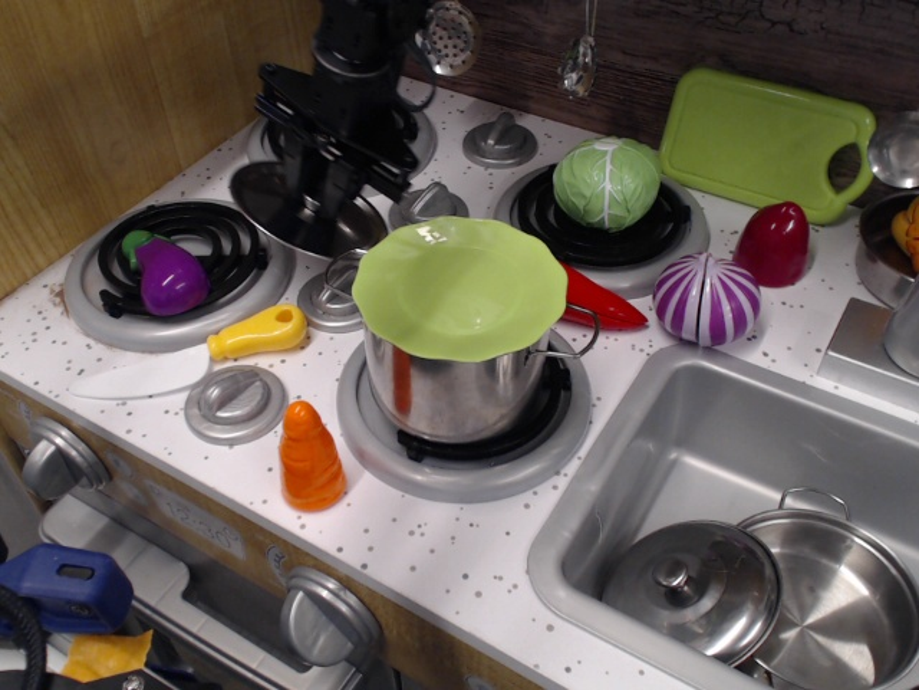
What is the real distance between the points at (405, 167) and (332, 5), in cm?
9.1
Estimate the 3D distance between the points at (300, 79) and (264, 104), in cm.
2.7
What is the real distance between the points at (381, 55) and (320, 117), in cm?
5.0
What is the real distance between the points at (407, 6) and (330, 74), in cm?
4.9
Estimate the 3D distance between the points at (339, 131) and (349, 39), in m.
0.058
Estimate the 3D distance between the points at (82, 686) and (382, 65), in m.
0.306
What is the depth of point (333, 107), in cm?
45.4
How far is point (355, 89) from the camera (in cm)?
43.8
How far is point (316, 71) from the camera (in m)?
0.443
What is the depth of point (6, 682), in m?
0.265
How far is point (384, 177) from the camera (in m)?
0.482
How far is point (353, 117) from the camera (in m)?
0.454
